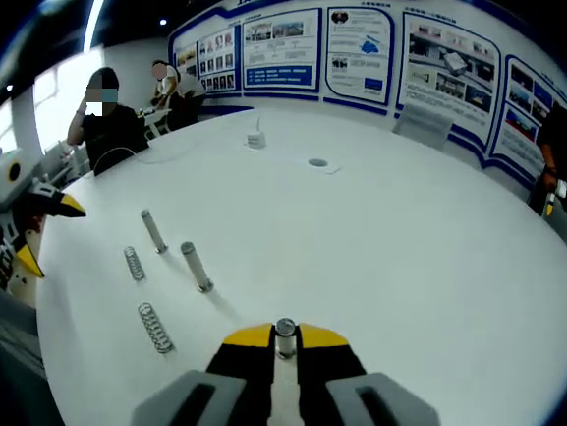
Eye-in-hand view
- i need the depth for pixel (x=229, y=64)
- Approximately 2424 mm.
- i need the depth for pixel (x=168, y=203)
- Approximately 310 mm.
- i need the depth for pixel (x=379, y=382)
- Approximately 44 mm.
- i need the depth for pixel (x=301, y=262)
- Approximately 218 mm.
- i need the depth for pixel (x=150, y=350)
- Approximately 126 mm.
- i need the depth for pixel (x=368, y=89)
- Approximately 1632 mm.
